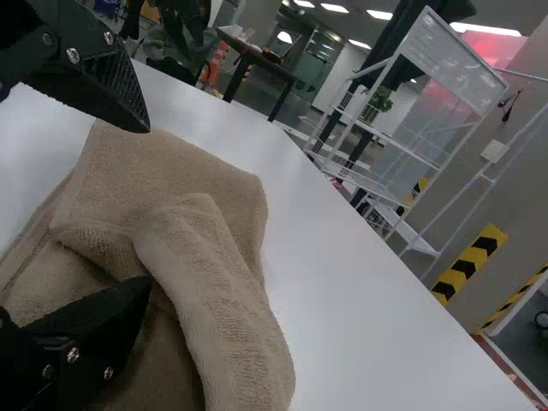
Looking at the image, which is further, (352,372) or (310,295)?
(310,295)

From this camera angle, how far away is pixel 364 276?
1.489ft

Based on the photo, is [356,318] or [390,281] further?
[390,281]

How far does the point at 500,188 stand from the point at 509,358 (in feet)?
4.82

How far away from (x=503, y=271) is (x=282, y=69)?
6.312ft

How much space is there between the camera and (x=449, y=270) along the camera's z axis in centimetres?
211.8

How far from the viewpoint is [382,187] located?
7.113 feet

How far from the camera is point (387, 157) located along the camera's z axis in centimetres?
273.8

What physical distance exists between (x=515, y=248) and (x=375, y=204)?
88.5 centimetres

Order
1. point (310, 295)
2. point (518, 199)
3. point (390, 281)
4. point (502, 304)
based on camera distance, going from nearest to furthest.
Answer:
1. point (310, 295)
2. point (390, 281)
3. point (518, 199)
4. point (502, 304)

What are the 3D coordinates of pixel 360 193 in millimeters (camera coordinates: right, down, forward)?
(664, -78, 2732)

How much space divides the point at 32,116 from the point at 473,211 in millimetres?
2202

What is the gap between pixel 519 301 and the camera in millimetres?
2524

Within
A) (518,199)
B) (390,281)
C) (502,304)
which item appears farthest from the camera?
(502,304)

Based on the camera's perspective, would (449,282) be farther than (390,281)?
Yes

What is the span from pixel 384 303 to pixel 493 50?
111.48 inches

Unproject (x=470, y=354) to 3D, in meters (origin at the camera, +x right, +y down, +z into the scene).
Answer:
(0.238, 0.188, 0.412)

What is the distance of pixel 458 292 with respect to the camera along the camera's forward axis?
2.13 meters

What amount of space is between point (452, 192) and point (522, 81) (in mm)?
763

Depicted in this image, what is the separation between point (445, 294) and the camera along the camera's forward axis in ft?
7.00

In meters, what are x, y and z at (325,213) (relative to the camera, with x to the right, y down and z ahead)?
(0.084, 0.018, 0.592)

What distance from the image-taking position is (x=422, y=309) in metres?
0.46

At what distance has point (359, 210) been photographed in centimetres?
252.9
